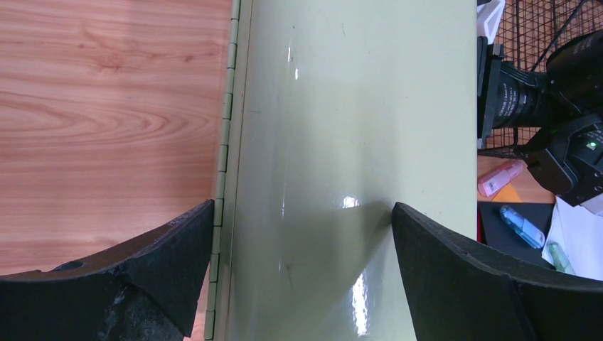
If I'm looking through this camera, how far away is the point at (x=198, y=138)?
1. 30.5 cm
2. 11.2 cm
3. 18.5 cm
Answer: 1
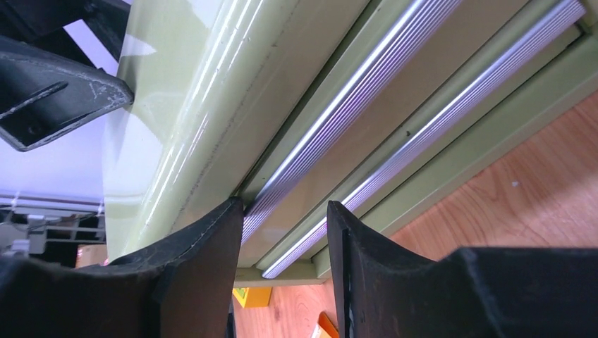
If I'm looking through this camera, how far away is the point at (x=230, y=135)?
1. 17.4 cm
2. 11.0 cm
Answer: 2
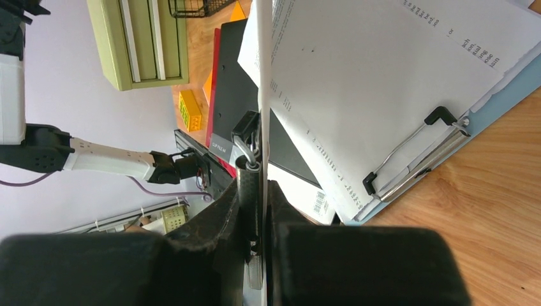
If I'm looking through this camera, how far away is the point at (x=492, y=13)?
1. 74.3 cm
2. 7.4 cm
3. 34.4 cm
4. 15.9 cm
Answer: 4
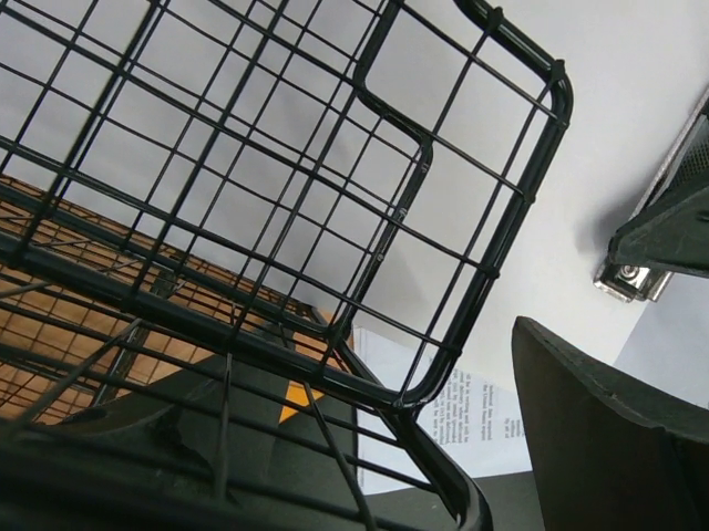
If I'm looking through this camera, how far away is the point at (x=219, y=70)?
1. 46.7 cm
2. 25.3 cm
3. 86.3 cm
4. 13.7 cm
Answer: 2
